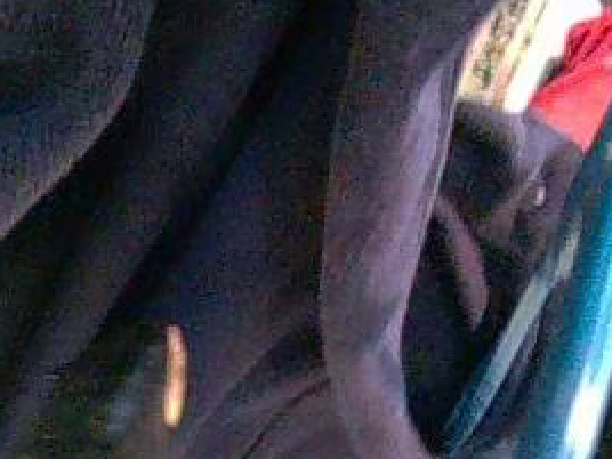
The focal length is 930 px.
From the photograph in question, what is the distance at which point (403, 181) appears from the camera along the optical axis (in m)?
0.10

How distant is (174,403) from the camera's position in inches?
3.91

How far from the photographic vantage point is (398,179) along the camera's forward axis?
10.1cm

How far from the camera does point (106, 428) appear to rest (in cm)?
8.0

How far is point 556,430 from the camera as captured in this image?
0.237 feet

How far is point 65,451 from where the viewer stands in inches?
3.08

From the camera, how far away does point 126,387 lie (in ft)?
0.28
